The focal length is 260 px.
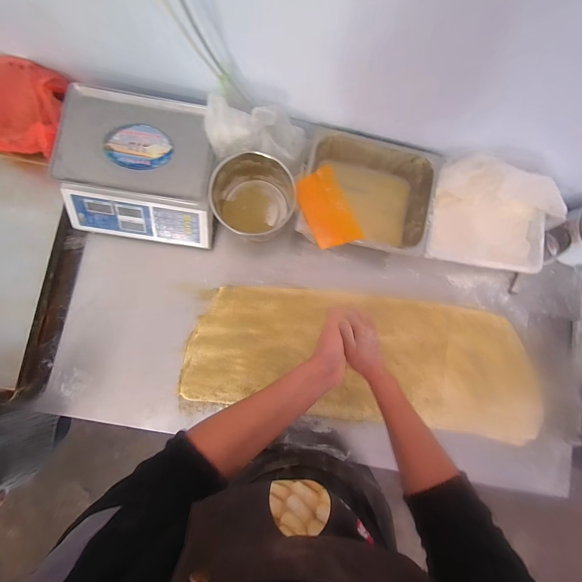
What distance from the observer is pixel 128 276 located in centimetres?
69.8

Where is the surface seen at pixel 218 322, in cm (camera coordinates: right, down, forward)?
(-18.7, 8.2, 67.1)

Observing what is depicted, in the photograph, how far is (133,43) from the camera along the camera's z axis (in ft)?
3.803

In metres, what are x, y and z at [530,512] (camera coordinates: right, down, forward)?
(1.411, 1.306, 1.528)

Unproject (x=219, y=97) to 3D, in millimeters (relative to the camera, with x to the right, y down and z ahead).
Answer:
(-149, -402, 539)

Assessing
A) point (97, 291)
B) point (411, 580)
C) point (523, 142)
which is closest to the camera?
point (411, 580)

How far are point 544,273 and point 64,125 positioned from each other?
1308mm

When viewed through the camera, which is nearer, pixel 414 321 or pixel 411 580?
pixel 411 580

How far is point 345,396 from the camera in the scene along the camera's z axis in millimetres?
681

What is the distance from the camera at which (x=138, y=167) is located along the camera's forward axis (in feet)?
1.947

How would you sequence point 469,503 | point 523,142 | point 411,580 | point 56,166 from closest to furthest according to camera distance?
point 411,580
point 469,503
point 56,166
point 523,142

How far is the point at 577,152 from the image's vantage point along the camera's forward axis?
0.942 meters

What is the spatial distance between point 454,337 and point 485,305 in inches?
5.48

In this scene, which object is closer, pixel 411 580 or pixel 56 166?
pixel 411 580

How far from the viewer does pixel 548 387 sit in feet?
2.387

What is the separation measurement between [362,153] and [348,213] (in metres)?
0.190

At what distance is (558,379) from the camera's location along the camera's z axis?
737 millimetres

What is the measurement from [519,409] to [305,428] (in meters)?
0.586

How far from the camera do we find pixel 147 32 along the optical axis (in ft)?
3.934

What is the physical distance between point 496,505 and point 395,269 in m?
1.887

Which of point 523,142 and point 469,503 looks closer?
point 469,503

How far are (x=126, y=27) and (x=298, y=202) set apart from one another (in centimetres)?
132.4

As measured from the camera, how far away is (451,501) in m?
0.389
